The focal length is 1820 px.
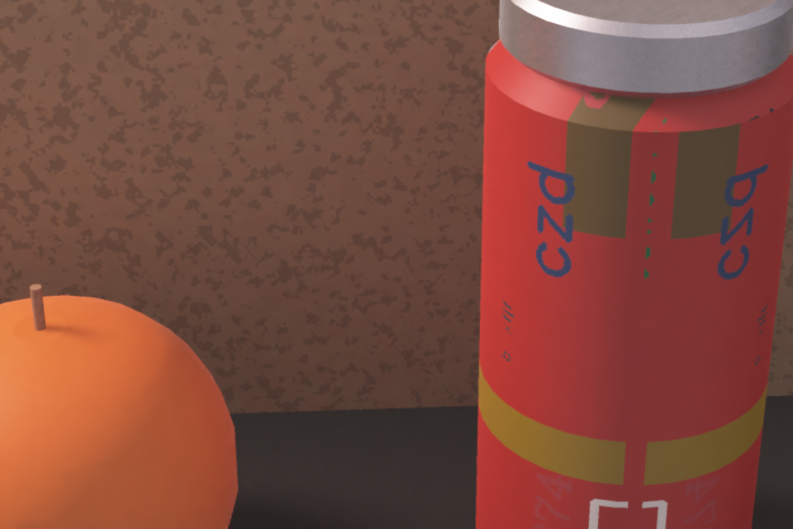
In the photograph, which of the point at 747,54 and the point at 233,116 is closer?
the point at 747,54

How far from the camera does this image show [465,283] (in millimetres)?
484

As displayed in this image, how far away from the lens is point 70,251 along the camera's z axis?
0.473 m

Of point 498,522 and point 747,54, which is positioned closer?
point 747,54

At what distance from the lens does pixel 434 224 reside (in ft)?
1.556

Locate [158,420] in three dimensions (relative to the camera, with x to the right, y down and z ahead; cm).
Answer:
(-5.0, 3.3, 38.5)

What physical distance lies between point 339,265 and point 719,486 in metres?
0.129

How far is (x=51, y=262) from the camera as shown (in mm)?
474

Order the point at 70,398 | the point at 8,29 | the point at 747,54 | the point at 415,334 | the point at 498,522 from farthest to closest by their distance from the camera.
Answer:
the point at 415,334
the point at 8,29
the point at 498,522
the point at 70,398
the point at 747,54

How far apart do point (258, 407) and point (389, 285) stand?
2.05 inches

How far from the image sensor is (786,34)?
0.354 meters

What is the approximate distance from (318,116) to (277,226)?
0.033 meters

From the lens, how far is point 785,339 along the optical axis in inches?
19.58

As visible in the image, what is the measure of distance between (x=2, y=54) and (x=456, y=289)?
0.132 metres

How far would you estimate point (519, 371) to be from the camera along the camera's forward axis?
385 mm

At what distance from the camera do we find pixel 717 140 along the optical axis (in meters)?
0.348

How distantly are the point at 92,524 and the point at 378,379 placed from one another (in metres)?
0.137

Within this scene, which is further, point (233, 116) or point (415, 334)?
point (415, 334)

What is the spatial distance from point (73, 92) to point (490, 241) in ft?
0.414

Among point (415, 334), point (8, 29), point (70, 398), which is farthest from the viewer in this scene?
point (415, 334)

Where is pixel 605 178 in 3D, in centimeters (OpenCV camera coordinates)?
(4.1, -1.7, 35.2)

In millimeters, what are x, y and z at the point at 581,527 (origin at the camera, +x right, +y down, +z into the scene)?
(40, 57, 393)

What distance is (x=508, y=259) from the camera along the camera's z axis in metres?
0.376
